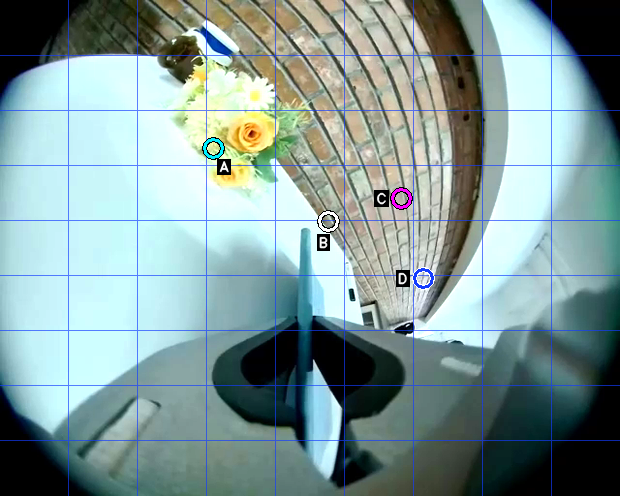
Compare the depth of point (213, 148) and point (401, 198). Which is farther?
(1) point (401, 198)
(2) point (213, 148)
1
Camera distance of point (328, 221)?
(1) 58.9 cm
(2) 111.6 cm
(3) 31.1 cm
1
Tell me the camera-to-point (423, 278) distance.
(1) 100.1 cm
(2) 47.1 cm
1
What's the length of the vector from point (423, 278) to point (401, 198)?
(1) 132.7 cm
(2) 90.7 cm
2
